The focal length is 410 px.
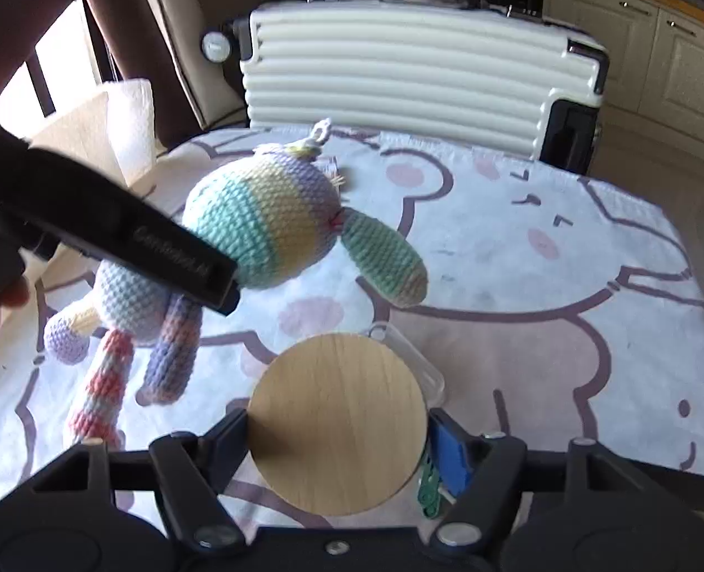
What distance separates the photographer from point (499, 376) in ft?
0.897

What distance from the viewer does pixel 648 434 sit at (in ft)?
0.756

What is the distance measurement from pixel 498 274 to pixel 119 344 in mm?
298

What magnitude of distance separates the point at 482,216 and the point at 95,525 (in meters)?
0.413

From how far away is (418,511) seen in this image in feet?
0.691

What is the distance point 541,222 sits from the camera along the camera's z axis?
40.1 cm

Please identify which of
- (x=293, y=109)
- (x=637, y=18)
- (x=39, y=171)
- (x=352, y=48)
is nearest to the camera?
(x=39, y=171)

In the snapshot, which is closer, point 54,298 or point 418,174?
point 54,298

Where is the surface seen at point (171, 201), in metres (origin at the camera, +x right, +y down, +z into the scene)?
(-0.215, -0.104, 0.459)

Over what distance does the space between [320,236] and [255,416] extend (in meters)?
0.099

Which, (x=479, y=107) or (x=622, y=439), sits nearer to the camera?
(x=622, y=439)

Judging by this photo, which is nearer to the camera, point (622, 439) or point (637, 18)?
point (622, 439)

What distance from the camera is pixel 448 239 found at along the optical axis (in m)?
0.380

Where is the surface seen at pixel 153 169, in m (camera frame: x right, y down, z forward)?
(-0.283, -0.172, 0.534)

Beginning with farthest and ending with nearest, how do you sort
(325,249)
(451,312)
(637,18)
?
(637,18) → (451,312) → (325,249)

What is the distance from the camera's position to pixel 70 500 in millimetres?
53

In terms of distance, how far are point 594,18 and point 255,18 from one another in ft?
3.384

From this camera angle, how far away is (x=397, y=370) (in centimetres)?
12.8

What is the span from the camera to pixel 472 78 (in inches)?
17.36

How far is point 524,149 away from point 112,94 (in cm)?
53.5

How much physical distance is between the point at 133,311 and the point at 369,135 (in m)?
0.430

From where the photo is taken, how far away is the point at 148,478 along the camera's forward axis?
7.9cm

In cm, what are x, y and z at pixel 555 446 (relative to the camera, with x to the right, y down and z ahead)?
(13.4, 10.2, 23.3)
